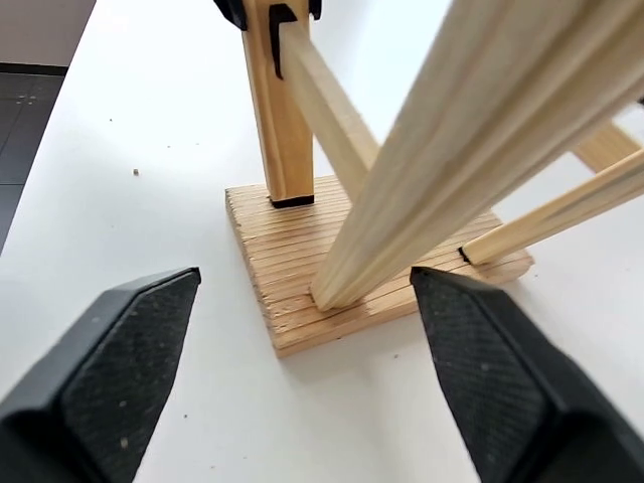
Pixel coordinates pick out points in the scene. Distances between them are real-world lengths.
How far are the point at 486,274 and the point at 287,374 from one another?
15.5 cm

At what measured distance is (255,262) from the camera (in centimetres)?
19.0

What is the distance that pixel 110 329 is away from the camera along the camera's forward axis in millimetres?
60

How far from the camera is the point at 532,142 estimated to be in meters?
0.064

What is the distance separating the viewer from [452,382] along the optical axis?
78 mm

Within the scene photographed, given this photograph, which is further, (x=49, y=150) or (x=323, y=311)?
(x=49, y=150)

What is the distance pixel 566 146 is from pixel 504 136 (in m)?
0.015

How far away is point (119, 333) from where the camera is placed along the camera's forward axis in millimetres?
61

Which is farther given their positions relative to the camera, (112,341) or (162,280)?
(162,280)

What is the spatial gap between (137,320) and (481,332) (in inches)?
2.92

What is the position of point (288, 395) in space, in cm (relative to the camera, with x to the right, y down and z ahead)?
(-1.5, 7.6, 17.0)

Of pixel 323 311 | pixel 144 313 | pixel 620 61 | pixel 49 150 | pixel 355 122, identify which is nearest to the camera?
pixel 620 61

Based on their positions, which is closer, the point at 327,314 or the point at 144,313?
the point at 144,313

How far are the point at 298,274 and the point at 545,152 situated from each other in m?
0.142

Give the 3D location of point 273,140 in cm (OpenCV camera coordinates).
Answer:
(-2.7, -7.3, 18.9)

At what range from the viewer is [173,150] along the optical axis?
0.855ft

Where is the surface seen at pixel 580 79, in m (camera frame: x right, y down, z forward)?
(0.046, -0.031, 0.052)

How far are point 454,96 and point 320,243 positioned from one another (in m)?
0.146

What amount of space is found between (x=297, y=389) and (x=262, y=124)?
6.17 inches

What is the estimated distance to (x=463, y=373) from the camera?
0.237ft

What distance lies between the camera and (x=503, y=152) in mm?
67

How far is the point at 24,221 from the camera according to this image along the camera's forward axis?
20.8cm

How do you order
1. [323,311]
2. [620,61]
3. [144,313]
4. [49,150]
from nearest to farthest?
[620,61], [144,313], [323,311], [49,150]
